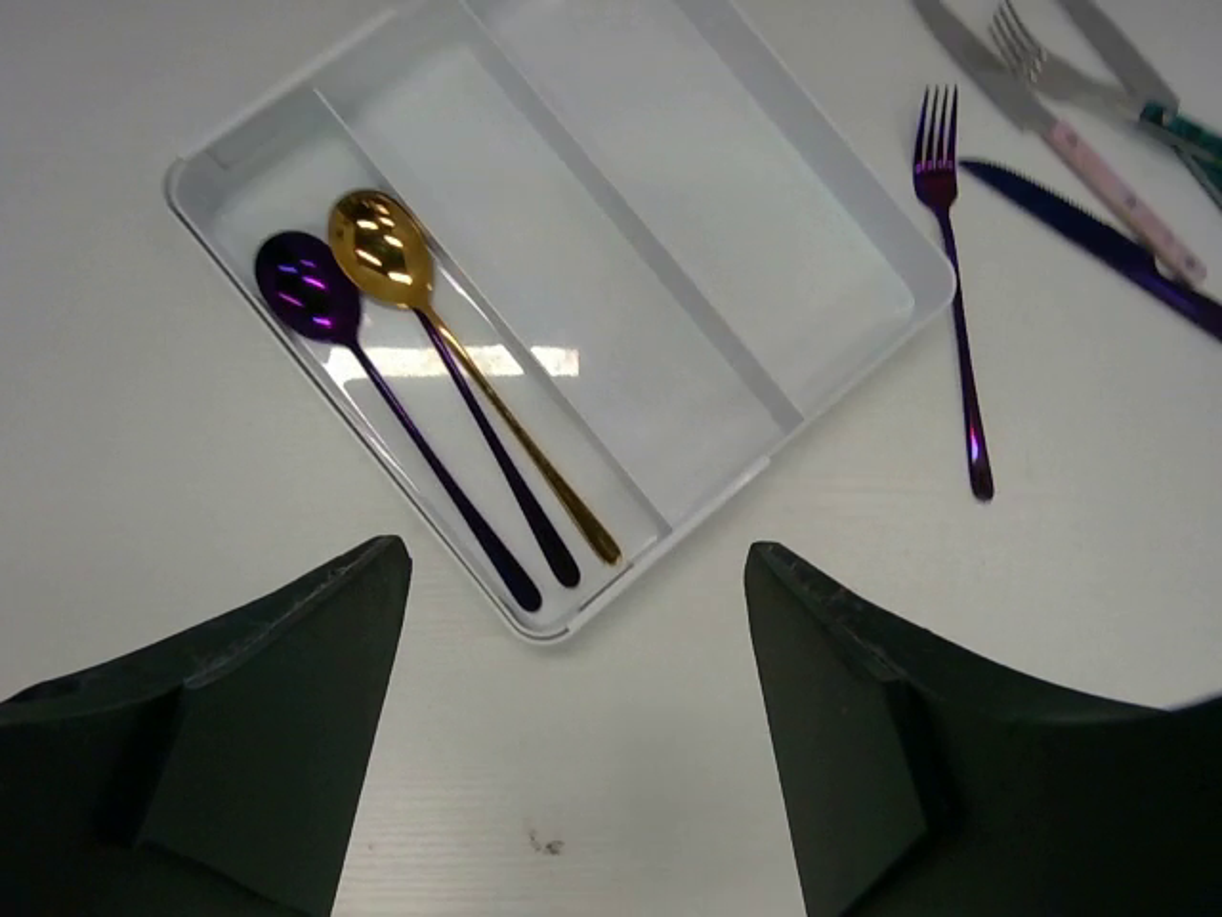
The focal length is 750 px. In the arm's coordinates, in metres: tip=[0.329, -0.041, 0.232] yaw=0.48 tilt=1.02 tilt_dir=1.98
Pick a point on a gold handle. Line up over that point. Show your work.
Gold handle: at (600, 539)
Spot straight below the gripper: (546, 565)
Error right in the picture ≈ 0.026 m
Error up in the picture ≈ 0.013 m
Picture right, in the arm's axes = (cos(yaw), sin(yaw)) = (cos(0.48), sin(0.48)) = (0.887, 0.462)
Picture up, in the arm's axes = (-sin(yaw), cos(yaw)) = (-0.462, 0.887)
Move = error right · picture right + error up · picture up = 0.026 · (0.887, 0.462) + 0.013 · (-0.462, 0.887) = (0.017, 0.024) m
Target = tip + move = (0.329, -0.041) + (0.017, 0.024) = (0.346, -0.017) m
Distance to move = √(0.017² + 0.024²) = 0.029 m
Lined up to begin with (within 0.02 m)? 0.029 ≥ 0.02, so no
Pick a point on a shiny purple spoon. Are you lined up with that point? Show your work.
Shiny purple spoon: at (308, 291)
Spot straight below the gripper: (546, 565)
Error right in the picture ≈ -0.110 m
Error up in the picture ≈ 0.123 m
Picture right, in the arm's axes = (cos(yaw), sin(yaw)) = (cos(0.48), sin(0.48)) = (0.887, 0.462)
Picture up, in the arm's axes = (-sin(yaw), cos(yaw)) = (-0.462, 0.887)
Move = error right · picture right + error up · picture up = -0.110 · (0.887, 0.462) + 0.123 · (-0.462, 0.887) = (-0.154, 0.058) m
Target = tip + move = (0.329, -0.041) + (-0.154, 0.058) = (0.175, 0.017) m
Distance to move = √((-0.154)² + 0.058²) = 0.165 m
Lined up (within 0.02 m)? 0.165 ≥ 0.02, so no
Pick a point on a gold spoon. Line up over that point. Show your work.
Gold spoon: at (379, 243)
Spot straight below the gripper: (546, 565)
Error right in the picture ≈ -0.078 m
Error up in the picture ≈ 0.142 m
Picture right, in the arm's axes = (cos(yaw), sin(yaw)) = (cos(0.48), sin(0.48)) = (0.887, 0.462)
Picture up, in the arm's axes = (-sin(yaw), cos(yaw)) = (-0.462, 0.887)
Move = error right · picture right + error up · picture up = -0.078 · (0.887, 0.462) + 0.142 · (-0.462, 0.887) = (-0.135, 0.090) m
Target = tip + move = (0.329, -0.041) + (-0.135, 0.090) = (0.194, 0.049) m
Distance to move = √((-0.135)² + 0.090²) = 0.162 m
Lined up to begin with (within 0.02 m)? 0.162 ≥ 0.02, so no
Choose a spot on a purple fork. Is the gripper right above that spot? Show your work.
Purple fork: at (936, 182)
Spot straight below the gripper: (546, 565)
Error right in the picture ≈ 0.201 m
Error up in the picture ≈ 0.201 m
Picture right, in the arm's axes = (cos(yaw), sin(yaw)) = (cos(0.48), sin(0.48)) = (0.887, 0.462)
Picture up, in the arm's axes = (-sin(yaw), cos(yaw)) = (-0.462, 0.887)
Move = error right · picture right + error up · picture up = 0.201 · (0.887, 0.462) + 0.201 · (-0.462, 0.887) = (0.085, 0.271) m
Target = tip + move = (0.329, -0.041) + (0.085, 0.271) = (0.414, 0.230) m
Distance to move = √(0.085² + 0.271²) = 0.284 m
Lined up (within 0.02 m)? 0.284 ≥ 0.02, so no
